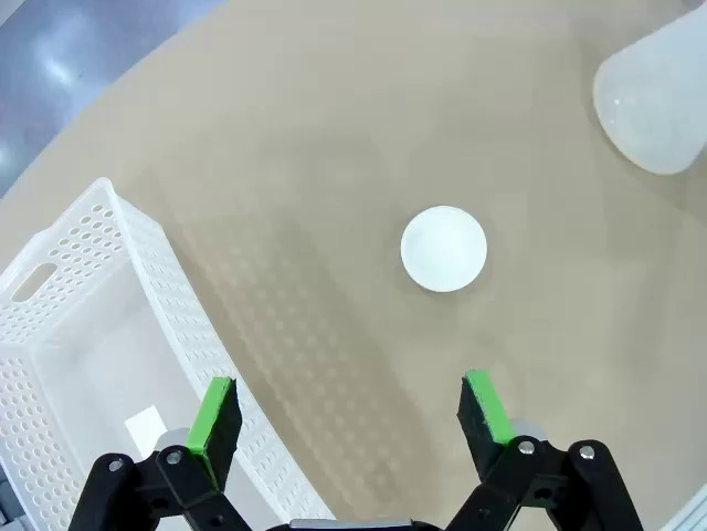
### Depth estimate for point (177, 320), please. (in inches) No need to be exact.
Around 8 inches.

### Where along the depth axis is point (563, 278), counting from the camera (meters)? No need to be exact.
That's 0.24 meters.

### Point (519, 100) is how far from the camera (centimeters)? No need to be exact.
The camera is 26 centimeters from point (519, 100).

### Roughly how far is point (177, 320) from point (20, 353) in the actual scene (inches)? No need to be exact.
Close to 8 inches.

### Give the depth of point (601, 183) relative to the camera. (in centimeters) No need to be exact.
Approximately 24 centimeters.

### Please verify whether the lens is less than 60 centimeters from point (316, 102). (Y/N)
Y

